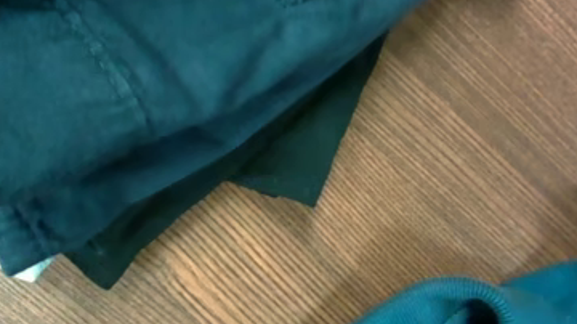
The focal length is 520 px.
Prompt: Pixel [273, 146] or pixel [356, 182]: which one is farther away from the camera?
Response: Pixel [356, 182]

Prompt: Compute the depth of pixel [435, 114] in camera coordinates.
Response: About 23.5 cm

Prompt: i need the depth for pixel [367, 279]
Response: About 21.9 cm

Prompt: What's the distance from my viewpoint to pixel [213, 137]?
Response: About 14.6 cm

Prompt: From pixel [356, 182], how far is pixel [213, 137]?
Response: About 9.1 cm

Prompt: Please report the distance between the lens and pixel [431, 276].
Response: About 22.9 cm

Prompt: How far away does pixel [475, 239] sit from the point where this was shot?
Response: About 23.6 cm

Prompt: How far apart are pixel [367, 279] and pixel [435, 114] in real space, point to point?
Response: About 7.6 cm

